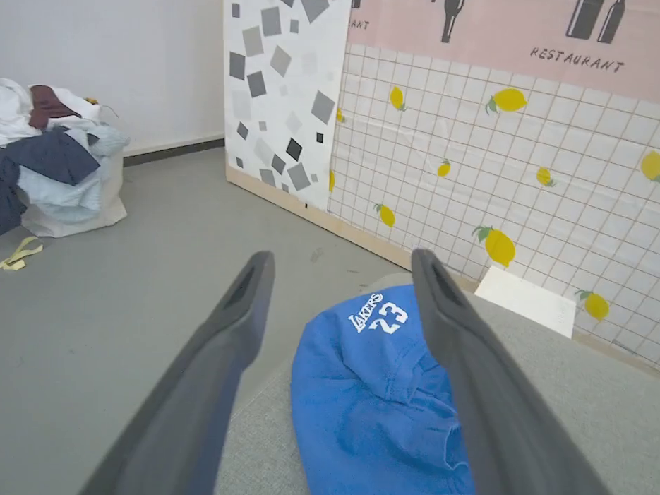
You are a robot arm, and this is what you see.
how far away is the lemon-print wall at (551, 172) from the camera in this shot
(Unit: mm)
Looks like 783 millimetres.
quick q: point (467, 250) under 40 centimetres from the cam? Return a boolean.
false
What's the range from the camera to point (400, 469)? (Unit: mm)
About 243 millimetres.
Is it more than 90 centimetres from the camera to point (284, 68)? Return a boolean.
true
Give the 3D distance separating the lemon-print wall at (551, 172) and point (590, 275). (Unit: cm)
Looks like 27.1 centimetres.
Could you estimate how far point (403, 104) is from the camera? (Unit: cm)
About 92.9 centimetres from the camera.
